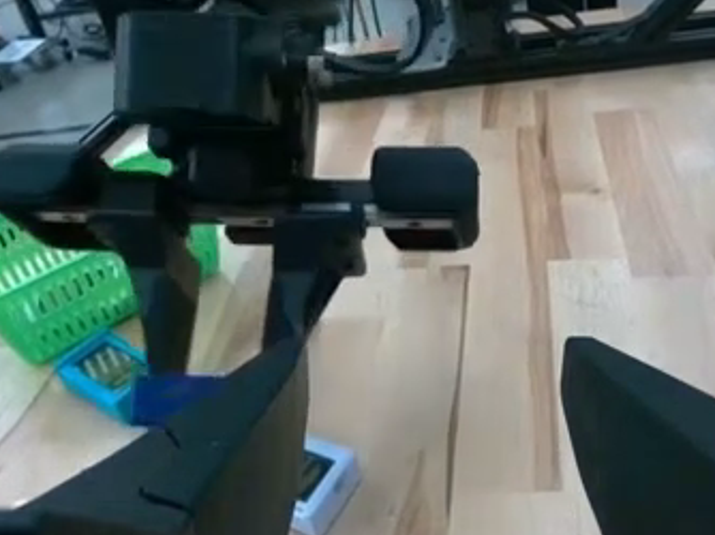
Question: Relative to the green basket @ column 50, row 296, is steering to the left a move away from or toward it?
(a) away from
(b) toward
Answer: b

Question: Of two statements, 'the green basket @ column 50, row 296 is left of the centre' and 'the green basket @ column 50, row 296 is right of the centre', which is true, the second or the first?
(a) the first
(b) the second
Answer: a

